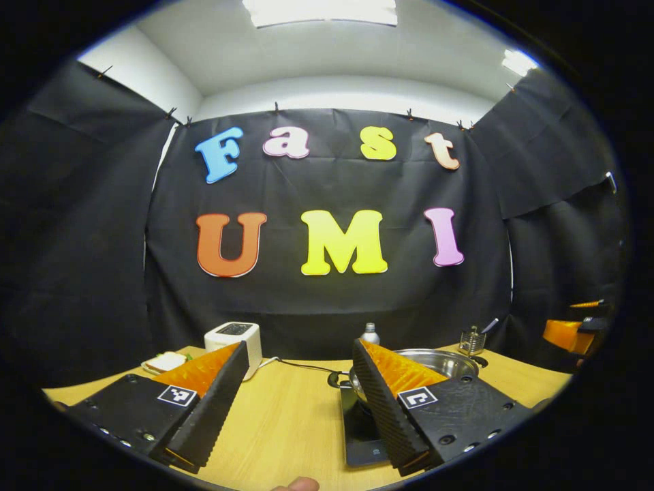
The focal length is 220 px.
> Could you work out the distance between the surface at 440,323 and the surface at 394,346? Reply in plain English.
Approximately 215 millimetres.
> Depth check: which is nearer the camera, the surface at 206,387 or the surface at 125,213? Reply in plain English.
The surface at 206,387 is in front.
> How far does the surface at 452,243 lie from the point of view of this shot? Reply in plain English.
Maybe 848 millimetres.
